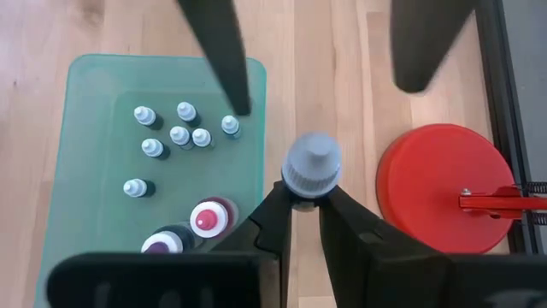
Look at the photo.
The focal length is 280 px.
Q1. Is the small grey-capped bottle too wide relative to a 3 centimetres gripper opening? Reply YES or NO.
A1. NO

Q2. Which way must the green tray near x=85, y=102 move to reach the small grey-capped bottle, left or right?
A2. right

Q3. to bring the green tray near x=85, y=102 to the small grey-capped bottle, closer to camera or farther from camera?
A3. closer

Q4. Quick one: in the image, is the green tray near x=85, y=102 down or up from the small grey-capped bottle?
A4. up

